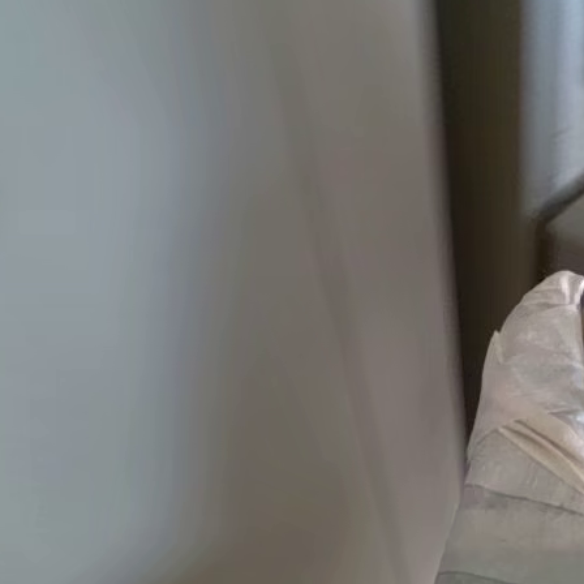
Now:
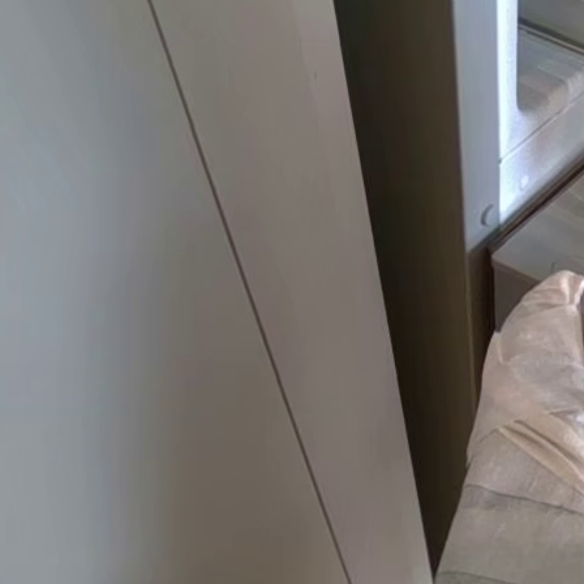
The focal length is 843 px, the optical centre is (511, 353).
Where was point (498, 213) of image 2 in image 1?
[556, 184]
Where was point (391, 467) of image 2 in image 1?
[441, 428]
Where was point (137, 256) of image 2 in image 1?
[234, 192]
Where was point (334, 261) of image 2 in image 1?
[405, 217]
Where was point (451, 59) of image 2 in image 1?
[527, 27]
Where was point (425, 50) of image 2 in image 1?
[503, 18]
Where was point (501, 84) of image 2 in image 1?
[570, 56]
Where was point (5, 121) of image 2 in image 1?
[135, 53]
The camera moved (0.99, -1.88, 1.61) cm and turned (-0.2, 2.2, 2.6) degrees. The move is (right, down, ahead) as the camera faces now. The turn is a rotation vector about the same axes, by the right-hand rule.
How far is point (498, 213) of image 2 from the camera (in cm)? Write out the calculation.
Match in image 1: (556, 184)
Lens distortion: small
With the camera's turn undone = (556, 184) rotated by (0.2, -2.2, -2.6) degrees = (516, 180)
Parallax in y = 180 - 213 = -33 px
Pixels from centre = 180 - 353 = -173 px
Depth = (focal length × move down - pixels from centre × move ahead) / parallax = (843 × (-1.88) - (-173) × 1.61) / (-33) = (-1584.84 - (-278.53)) / (-33) = -1306.31 / (-33) = 39.6 cm
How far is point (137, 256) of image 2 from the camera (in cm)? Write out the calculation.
Match in image 1: (234, 192)
Lens distortion: small
With the camera's turn undone = (234, 192) rotated by (0.2, -2.2, -2.6) degrees = (190, 200)
Parallax in y = 200 - 256 = -56 px
Pixels from centre = 200 - 353 = -153 px
Depth = (focal length × move down - pixels from centre × move ahead) / parallax = (843 × (-1.88) - (-153) × 1.61) / (-56) = (-1584.84 - (-246.33)) / (-56) = -1338.51 / (-56) = 23.9 cm
